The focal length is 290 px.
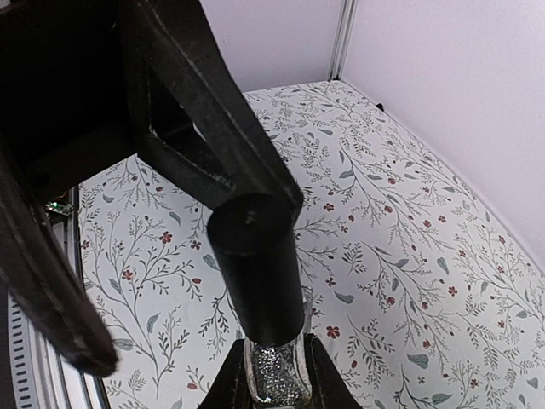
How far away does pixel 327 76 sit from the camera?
83.2cm

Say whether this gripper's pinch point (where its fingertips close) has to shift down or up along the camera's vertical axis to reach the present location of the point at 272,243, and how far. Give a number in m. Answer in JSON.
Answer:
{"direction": "up", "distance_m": 0.046}

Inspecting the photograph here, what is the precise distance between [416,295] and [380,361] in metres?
0.113

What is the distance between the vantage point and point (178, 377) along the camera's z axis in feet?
0.876

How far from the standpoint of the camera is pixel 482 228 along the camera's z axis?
446 mm

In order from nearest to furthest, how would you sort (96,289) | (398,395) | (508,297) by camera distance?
(398,395), (96,289), (508,297)

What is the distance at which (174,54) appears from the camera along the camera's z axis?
0.059m

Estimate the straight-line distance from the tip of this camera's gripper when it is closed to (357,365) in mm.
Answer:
259

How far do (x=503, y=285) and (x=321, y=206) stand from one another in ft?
1.141

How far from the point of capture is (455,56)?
18.44 inches

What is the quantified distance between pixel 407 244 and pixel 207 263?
297 mm

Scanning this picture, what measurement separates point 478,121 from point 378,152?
231 mm

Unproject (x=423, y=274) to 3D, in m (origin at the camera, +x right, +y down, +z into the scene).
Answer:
(0.220, 0.105, 0.377)

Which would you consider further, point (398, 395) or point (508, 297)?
point (508, 297)

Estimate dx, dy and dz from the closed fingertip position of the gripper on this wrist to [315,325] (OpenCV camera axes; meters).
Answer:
(0.049, 0.094, 0.229)

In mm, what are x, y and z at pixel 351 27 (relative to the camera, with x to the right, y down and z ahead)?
(219, -492, 695)

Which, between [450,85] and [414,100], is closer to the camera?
[450,85]

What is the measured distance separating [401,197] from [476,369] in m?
0.311

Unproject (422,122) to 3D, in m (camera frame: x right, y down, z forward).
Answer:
(0.355, -0.191, 0.610)

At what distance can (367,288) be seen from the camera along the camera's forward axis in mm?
359

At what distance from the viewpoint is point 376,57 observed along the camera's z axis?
26.11 inches

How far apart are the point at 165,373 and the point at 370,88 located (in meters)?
0.784

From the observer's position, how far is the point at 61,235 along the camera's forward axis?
366 mm

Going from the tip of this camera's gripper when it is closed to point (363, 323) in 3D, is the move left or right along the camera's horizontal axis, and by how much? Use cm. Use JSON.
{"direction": "right", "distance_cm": 11.0}

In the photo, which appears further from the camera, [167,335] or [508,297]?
[508,297]

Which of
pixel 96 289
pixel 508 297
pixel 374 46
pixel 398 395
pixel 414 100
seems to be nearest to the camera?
pixel 398 395

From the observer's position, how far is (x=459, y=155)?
0.543m
